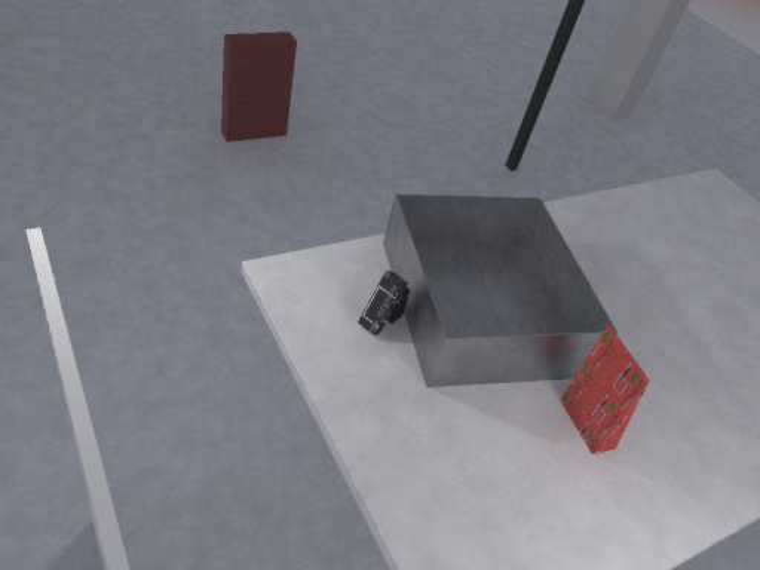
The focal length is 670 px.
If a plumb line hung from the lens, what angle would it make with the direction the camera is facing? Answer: about 46 degrees
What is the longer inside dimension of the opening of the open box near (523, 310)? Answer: about 35.8 centimetres
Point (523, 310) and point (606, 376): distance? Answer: about 28.8 centimetres
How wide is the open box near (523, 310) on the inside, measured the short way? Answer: about 30.7 centimetres
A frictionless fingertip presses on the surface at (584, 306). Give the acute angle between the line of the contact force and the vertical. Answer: about 90 degrees
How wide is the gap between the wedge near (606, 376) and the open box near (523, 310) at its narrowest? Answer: about 3.7 centimetres
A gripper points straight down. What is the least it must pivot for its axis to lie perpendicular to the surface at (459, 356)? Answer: about 90 degrees
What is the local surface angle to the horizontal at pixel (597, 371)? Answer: about 90 degrees
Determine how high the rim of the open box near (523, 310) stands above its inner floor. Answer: about 12.5 centimetres
